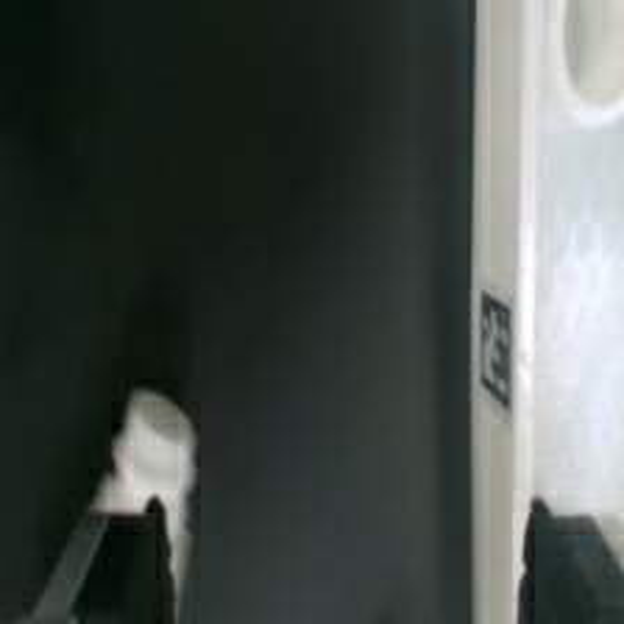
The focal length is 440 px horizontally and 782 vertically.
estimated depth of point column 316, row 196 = 158 millimeters
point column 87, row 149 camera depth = 150 millimeters
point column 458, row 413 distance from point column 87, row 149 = 145 millimeters
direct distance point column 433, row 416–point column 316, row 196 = 66 millimeters
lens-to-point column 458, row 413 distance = 172 millimeters
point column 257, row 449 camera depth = 167 millimeters
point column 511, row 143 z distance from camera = 136 millimeters
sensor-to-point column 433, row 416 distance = 171 millimeters
